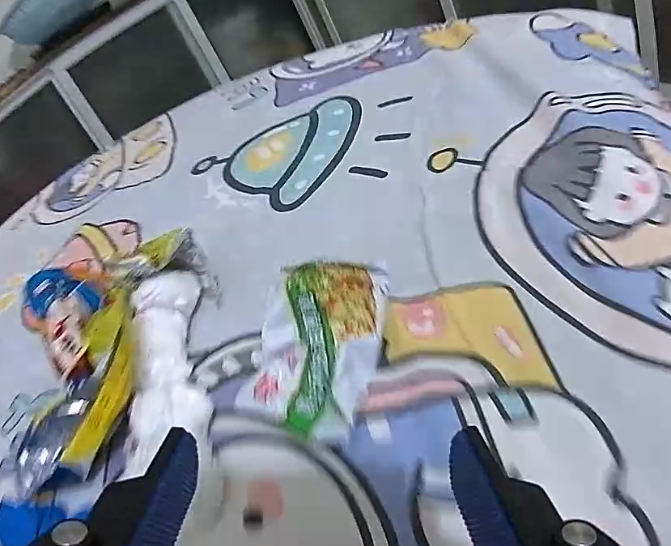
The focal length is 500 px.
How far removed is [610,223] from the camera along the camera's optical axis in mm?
236

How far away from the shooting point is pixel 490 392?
0.201 meters

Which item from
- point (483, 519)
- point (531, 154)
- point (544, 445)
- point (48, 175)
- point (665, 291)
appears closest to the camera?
point (483, 519)

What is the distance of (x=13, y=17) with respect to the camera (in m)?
1.271

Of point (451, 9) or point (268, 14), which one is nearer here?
point (451, 9)

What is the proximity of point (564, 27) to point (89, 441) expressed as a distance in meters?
0.551

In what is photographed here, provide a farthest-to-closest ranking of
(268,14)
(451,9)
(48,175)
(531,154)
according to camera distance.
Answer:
(268,14) > (48,175) > (451,9) > (531,154)

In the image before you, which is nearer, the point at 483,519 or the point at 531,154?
the point at 483,519

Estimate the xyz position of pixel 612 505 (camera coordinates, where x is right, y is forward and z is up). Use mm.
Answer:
(101, 145, -82)

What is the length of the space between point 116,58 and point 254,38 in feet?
1.779

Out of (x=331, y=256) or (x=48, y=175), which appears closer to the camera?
(x=331, y=256)

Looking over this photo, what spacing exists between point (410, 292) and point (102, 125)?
152.9 centimetres

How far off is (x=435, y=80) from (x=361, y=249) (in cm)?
22.1

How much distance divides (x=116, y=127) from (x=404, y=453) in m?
1.615

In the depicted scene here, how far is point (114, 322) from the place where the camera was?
0.807 feet

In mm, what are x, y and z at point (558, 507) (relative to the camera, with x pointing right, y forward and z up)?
(83, 154, -84)

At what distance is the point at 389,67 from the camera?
48.4cm

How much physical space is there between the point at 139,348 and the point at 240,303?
0.074 m

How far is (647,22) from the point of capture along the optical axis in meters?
0.857

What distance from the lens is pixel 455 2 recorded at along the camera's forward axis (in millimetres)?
1236

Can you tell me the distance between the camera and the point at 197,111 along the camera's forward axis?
624 mm

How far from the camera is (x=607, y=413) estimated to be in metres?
0.171

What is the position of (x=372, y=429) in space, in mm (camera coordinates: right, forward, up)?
(17, 211, -69)
